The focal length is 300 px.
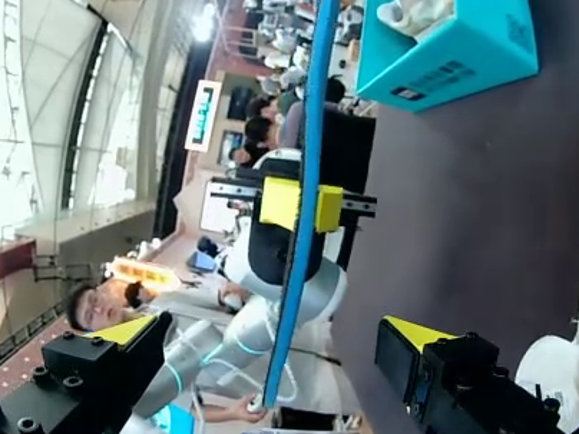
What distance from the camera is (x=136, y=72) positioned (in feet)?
18.765

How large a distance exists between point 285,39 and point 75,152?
15.327ft

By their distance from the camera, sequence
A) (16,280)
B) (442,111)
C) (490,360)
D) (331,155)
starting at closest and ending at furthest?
(490,360) < (442,111) < (331,155) < (16,280)

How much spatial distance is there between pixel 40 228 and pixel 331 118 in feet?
18.437

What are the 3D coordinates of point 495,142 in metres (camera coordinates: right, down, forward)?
(0.289, -0.102, 0.342)

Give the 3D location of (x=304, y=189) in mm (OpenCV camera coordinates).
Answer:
(6, -11, 117)

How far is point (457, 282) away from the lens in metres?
0.387

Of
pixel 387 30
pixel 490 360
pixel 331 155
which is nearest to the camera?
pixel 490 360

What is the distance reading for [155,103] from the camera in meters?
6.237

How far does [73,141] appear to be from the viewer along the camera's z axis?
190.28 inches

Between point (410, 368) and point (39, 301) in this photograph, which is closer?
point (410, 368)

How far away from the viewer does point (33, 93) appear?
3.459 metres

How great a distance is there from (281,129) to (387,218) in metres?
1.238

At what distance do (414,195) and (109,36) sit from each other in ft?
23.086

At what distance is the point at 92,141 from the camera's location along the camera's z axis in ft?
17.461

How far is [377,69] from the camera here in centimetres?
57.5

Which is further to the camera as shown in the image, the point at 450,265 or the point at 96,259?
the point at 96,259

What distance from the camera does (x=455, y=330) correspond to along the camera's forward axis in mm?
365

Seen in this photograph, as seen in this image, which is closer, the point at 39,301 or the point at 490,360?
the point at 490,360

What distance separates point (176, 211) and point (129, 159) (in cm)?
186.8

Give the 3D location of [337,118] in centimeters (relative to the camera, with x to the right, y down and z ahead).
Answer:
(28.3, -57.1, 167.1)

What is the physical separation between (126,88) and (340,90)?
5600 millimetres

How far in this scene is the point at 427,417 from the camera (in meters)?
0.068
